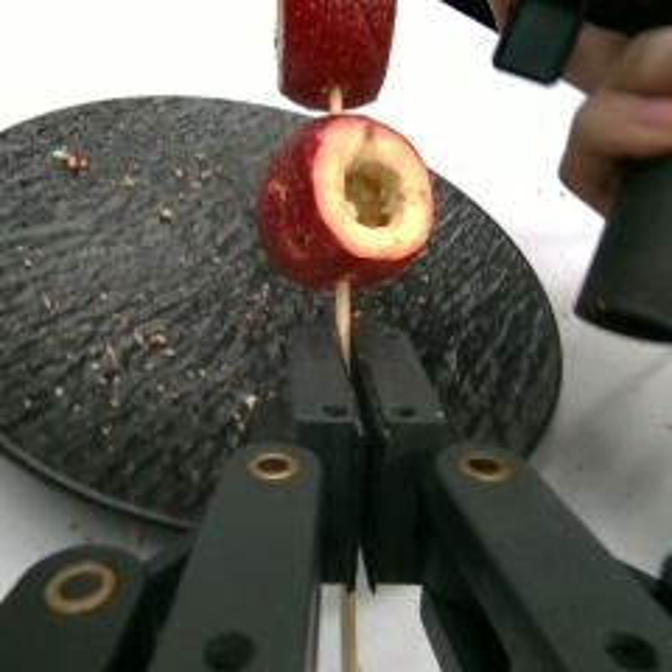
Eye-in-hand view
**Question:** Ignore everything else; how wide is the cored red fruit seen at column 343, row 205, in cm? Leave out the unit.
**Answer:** 2.7

